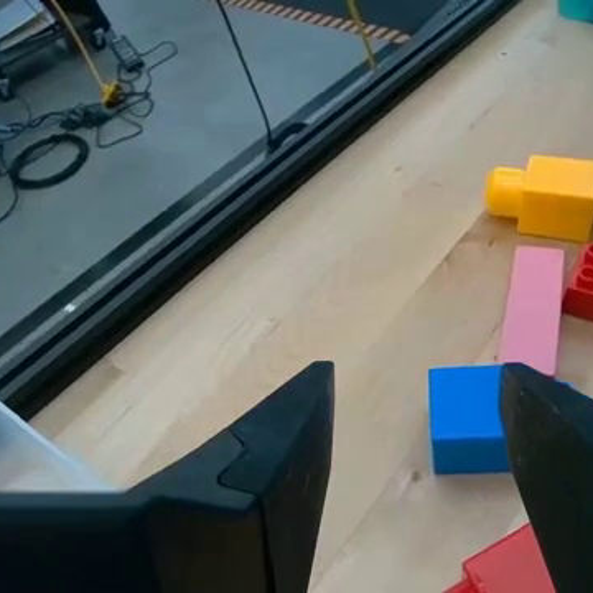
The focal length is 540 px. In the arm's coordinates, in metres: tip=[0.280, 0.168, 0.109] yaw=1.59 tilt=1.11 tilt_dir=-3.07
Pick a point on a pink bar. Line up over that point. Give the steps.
Pink bar: at (532, 308)
Where the gripper would land: (426, 571)
Gap right in the image ≈ 0.056 m
Gap up in the image ≈ 0.104 m
Image right, in the arm's axes = (cos(yaw), sin(yaw)) = (cos(1.59), sin(1.59)) = (-0.019, 1.000)
Image up, in the arm's axes = (-sin(yaw), cos(yaw)) = (-1.000, -0.019)
Move = gap right × image right + gap up × image up = 0.056 × (-0.019, 1.000) + 0.104 × (-1.000, -0.019) = (-0.105, 0.054) m
Goal = tip + move = (0.280, 0.168) + (-0.105, 0.054) = (0.175, 0.222) m
Length of the move = √((-0.105)² + 0.054²) = 0.118 m
Lined up before the move (within 0.02 m)? 0.118 ≥ 0.02, so no
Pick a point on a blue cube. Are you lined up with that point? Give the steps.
Blue cube: at (466, 419)
Where the gripper would land: (426, 571)
Gap right in the image ≈ 0.018 m
Gap up in the image ≈ 0.042 m
Image right, in the arm's axes = (cos(yaw), sin(yaw)) = (cos(1.59), sin(1.59)) = (-0.019, 1.000)
Image up, in the arm's axes = (-sin(yaw), cos(yaw)) = (-1.000, -0.019)
Move = gap right × image right + gap up × image up = 0.018 × (-0.019, 1.000) + 0.042 × (-1.000, -0.019) = (-0.042, 0.017) m
Goal = tip + move = (0.280, 0.168) + (-0.042, 0.017) = (0.238, 0.185) m
Length of the move = √((-0.042)² + 0.017²) = 0.045 m
Lined up (within 0.02 m)? 0.045 ≥ 0.02, so no
